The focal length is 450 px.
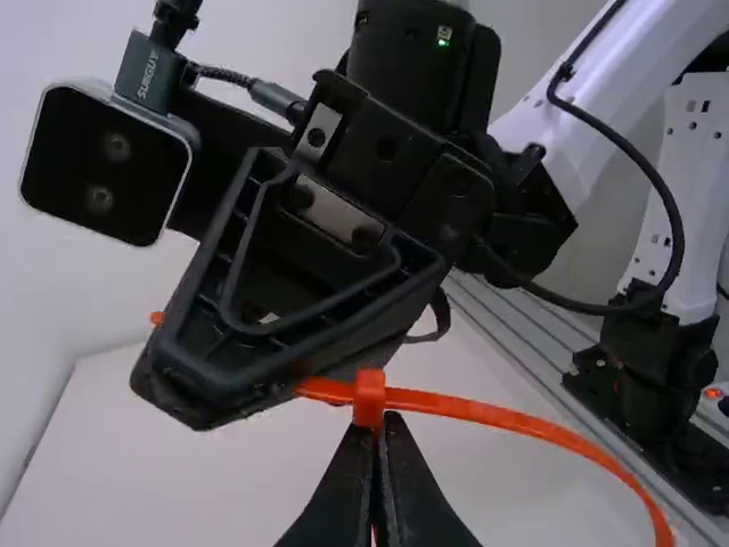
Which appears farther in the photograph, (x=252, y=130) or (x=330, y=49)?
(x=330, y=49)

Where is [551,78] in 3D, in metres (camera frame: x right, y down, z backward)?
(0.108, -0.122, -0.269)

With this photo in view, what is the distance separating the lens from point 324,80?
0.14m

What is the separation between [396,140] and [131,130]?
83 millimetres

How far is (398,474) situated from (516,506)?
1.499ft

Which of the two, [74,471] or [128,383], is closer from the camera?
[74,471]

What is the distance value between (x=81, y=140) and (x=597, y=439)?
0.54 meters

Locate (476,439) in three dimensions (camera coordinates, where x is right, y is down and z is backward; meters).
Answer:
(0.123, 0.194, -0.534)

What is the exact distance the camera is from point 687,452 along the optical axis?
0.43 metres

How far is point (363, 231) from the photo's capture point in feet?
0.43

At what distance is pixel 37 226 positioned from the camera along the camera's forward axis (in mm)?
722

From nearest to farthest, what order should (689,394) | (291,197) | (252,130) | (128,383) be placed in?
(291,197) → (252,130) → (689,394) → (128,383)

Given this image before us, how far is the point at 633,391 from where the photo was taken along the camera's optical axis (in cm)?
43.8

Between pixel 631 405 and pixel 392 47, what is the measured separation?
42.6 centimetres

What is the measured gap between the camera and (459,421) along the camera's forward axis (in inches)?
22.21

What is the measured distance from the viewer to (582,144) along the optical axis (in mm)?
247

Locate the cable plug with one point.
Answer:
[153,67]

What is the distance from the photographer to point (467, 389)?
2.021ft
